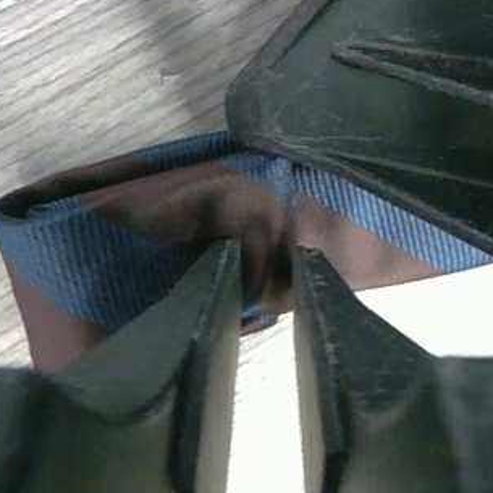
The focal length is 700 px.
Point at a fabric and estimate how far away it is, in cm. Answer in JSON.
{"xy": [105, 230], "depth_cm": 13.2}
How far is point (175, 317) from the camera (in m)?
0.099
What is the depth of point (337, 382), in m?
0.075
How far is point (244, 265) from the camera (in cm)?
15.2
